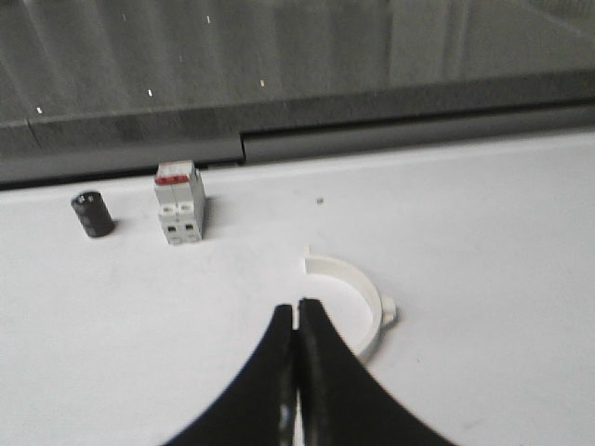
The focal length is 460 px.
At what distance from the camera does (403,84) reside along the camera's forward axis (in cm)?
53.6

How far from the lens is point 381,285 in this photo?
0.419 metres

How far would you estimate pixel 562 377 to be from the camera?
339 mm

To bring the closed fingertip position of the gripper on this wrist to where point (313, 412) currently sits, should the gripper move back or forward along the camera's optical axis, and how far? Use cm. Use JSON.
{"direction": "back", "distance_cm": 4.2}

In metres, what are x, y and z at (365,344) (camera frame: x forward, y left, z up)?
(0.355, -0.055, -0.102)

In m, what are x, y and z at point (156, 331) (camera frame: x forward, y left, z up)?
(0.398, 0.119, -0.103)

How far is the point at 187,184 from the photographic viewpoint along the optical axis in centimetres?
45.5

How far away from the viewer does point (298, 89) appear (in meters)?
0.542

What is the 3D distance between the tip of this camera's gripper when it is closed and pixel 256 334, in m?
0.282

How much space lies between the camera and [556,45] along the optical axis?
0.603 metres

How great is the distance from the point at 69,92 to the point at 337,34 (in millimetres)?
384

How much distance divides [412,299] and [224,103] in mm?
298

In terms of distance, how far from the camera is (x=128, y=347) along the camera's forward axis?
38.7cm

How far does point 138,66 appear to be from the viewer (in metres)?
0.633

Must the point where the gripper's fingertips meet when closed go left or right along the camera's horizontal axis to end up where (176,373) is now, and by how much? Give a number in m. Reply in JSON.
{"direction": "left", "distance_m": 0.096}

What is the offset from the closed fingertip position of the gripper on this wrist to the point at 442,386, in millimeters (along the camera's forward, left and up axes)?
(223, -106, -97)

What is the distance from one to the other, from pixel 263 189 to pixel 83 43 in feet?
1.389

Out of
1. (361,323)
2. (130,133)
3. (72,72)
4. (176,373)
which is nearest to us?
(176,373)

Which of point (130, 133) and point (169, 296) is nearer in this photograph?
point (169, 296)

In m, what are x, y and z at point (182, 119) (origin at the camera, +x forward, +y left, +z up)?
(0.528, 0.129, 0.107)

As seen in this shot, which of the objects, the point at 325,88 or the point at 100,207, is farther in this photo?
the point at 325,88

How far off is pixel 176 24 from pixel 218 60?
0.717ft

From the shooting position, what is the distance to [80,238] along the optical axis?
1.645 feet

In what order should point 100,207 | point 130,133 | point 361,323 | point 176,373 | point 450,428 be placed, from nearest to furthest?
point 450,428
point 176,373
point 361,323
point 100,207
point 130,133

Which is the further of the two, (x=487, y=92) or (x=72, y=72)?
(x=72, y=72)

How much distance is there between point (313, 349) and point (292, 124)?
0.477 m

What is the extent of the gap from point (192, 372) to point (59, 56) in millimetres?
551
